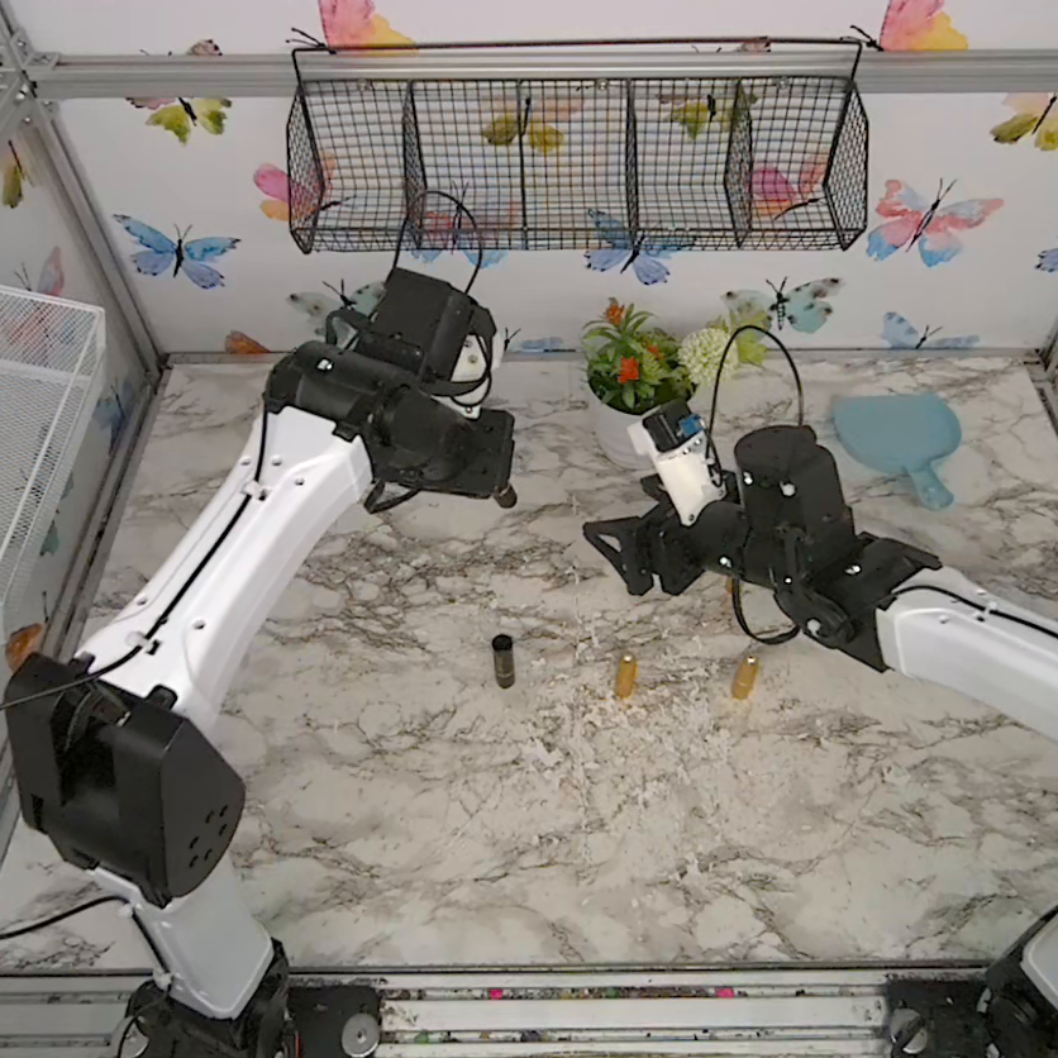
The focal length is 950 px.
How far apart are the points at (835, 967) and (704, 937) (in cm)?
11.1
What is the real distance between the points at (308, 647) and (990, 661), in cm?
67.1
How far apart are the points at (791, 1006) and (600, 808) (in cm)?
21.9
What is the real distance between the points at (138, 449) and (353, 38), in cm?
57.5
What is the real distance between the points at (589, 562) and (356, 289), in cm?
46.3
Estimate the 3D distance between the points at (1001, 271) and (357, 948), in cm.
102.0
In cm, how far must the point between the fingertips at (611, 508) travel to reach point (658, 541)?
10.9
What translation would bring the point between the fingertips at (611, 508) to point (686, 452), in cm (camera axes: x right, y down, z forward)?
5.1, -5.0, -11.0
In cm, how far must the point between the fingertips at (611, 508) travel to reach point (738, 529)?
14.7
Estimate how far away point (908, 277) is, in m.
1.172
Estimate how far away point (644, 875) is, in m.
0.838
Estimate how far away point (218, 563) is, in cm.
48.9
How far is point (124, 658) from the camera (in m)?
0.458
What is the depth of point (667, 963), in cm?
79.8
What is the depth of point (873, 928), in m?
0.811
